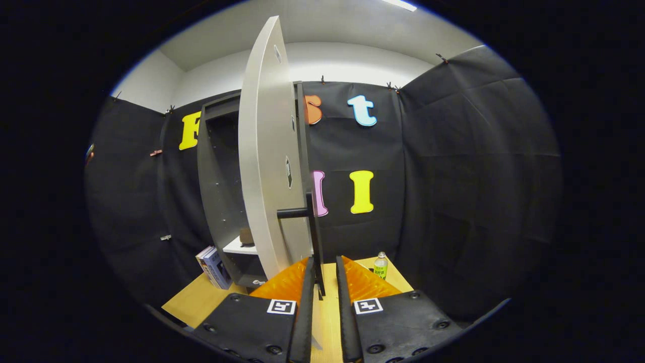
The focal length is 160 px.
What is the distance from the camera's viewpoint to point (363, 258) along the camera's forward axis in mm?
1034

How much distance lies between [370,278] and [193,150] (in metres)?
1.11

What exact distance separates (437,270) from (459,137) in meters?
0.85

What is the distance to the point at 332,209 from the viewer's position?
3.157 feet

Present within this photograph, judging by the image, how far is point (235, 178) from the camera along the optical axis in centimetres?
63.0

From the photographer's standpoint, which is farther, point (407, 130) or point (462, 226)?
point (407, 130)

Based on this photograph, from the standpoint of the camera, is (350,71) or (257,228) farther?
(350,71)

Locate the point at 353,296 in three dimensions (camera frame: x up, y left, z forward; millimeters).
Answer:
(-70, -15, 73)

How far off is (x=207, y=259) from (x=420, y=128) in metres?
1.32

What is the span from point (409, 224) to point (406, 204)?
160 millimetres

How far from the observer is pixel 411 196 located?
0.98m

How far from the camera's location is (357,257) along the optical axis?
1028mm

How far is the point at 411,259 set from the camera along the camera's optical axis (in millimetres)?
948

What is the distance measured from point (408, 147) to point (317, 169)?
605 mm

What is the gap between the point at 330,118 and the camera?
88.5 cm

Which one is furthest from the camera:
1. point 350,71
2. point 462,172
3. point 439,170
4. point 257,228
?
point 350,71

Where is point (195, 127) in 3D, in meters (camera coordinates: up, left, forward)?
(0.438, 0.833, 0.728)

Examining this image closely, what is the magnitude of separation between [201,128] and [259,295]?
1.850 feet

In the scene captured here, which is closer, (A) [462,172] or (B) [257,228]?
(B) [257,228]

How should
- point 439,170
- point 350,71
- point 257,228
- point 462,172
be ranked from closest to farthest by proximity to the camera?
point 257,228 → point 462,172 → point 439,170 → point 350,71

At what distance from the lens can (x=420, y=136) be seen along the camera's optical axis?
827 mm

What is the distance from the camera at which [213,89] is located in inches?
29.26

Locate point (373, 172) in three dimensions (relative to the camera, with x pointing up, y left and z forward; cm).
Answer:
(10.6, -28.4, 96.5)
